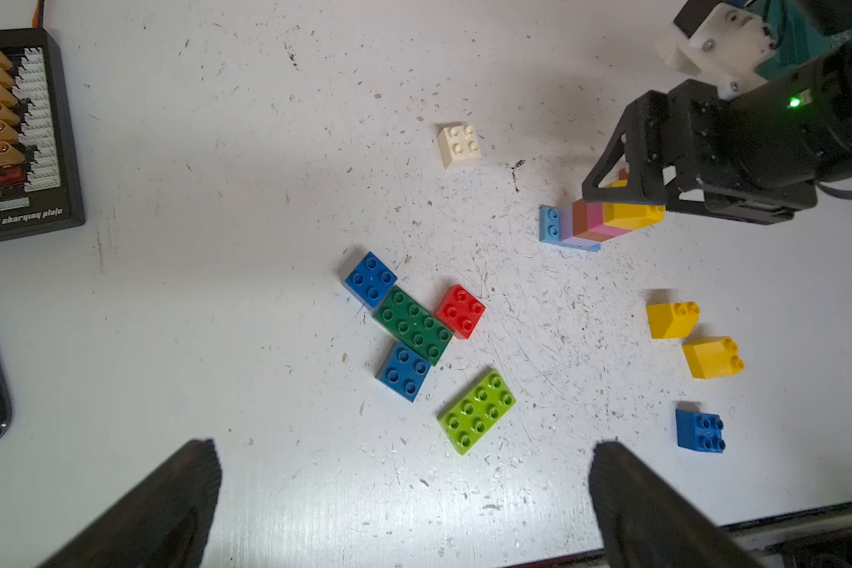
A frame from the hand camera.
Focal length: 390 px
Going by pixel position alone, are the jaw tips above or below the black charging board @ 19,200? Below.
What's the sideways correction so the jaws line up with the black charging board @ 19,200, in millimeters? Left 262 millimeters.
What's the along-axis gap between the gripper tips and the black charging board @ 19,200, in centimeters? Around 18.5 centimeters.
